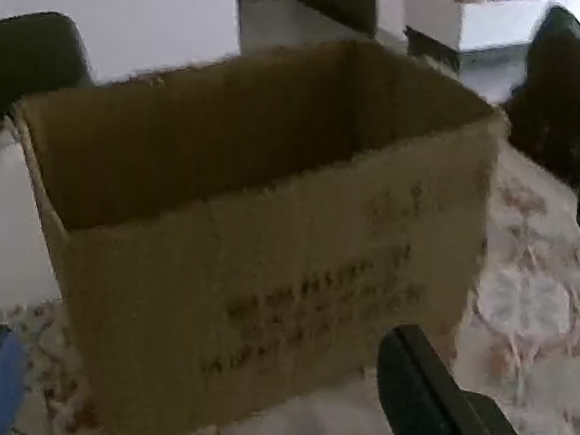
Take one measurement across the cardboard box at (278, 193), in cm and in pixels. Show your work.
Physical span ≈ 20.4 cm
Edges: (245, 57), (324, 384)
Span in the image = √((324 - 245)² + (384 - 57)²) = 336 px
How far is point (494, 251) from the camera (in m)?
0.426
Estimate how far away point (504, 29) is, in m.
2.248
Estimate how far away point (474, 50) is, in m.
2.254
